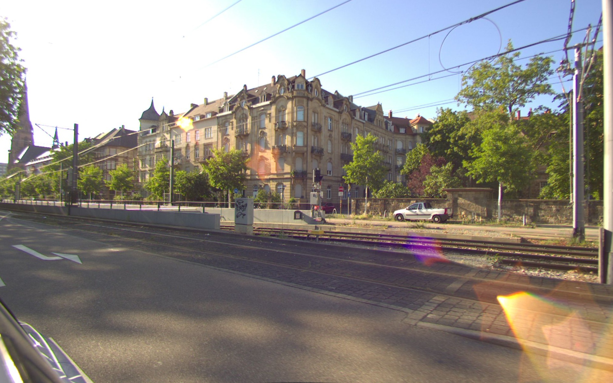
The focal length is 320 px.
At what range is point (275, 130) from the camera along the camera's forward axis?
1903 inches

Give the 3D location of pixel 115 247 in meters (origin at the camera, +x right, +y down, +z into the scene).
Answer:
(-5.49, 1.64, 9.39)

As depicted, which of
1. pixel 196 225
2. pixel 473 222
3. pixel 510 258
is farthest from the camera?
pixel 473 222

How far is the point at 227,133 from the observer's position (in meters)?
55.9

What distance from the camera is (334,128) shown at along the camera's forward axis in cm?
5256

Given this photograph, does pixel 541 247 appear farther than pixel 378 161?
No

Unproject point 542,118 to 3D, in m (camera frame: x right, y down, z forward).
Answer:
(18.78, -5.43, 24.84)

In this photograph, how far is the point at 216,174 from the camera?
38.2 metres

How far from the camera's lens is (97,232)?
1330 centimetres

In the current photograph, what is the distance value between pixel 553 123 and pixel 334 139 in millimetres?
32371

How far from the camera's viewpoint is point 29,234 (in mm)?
12740

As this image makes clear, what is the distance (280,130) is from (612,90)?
141 ft

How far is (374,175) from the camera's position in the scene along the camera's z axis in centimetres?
2733

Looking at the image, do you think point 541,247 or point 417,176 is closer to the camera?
point 541,247

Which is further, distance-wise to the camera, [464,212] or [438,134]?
[438,134]

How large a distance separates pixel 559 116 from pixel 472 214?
8.88 meters

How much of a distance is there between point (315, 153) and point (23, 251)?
40239 millimetres

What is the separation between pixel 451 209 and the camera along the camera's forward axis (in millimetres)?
24230

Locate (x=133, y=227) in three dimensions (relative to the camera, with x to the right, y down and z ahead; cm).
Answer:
(-855, 182, 1624)

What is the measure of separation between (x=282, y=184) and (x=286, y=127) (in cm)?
1105

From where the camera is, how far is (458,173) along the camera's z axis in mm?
31819

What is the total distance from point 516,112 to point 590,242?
14737 millimetres

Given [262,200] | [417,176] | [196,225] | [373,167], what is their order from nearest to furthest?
[196,225] < [373,167] < [417,176] < [262,200]
